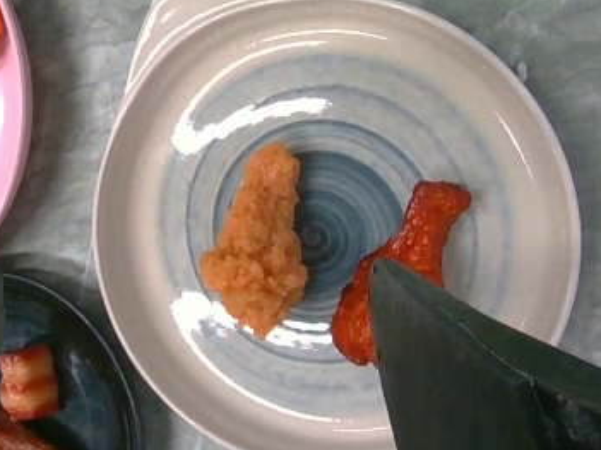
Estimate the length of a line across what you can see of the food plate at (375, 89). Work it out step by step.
Physical size ≈ 18.4 cm
Edge pixels: (105, 159), (569, 314)
Apparent size = sqrt((569 - 105)^2 + (314 - 159)^2) = 489 px
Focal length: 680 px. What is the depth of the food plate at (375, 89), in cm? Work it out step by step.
Distance from the camera = focal length * physical size / apparent size = 680 * 18.4 / 489 = 25.6 cm
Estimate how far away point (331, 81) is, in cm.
26.2
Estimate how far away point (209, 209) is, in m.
0.286
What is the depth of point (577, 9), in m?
0.237
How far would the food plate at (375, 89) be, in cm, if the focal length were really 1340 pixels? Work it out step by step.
Distance from the camera = focal length * physical size / apparent size = 1340 * 18.4 / 489 = 50.4 cm
